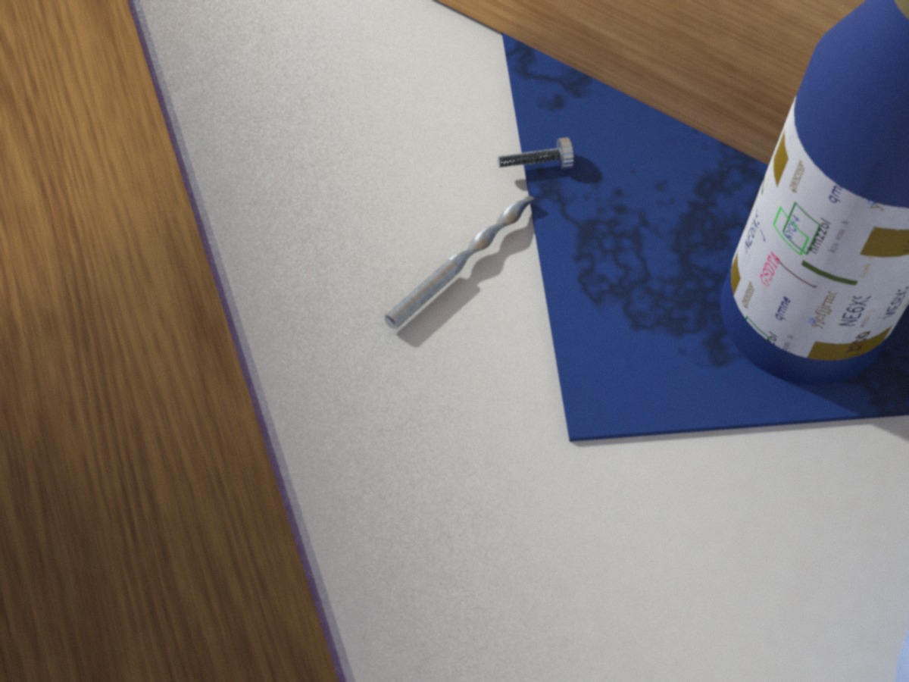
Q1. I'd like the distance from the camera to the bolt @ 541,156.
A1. Approx. 47.3 centimeters

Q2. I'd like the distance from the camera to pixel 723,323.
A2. Approx. 45.3 centimeters

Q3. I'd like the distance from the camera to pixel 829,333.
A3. Approx. 41.9 centimeters

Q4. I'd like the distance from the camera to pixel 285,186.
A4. Approx. 47.3 centimeters

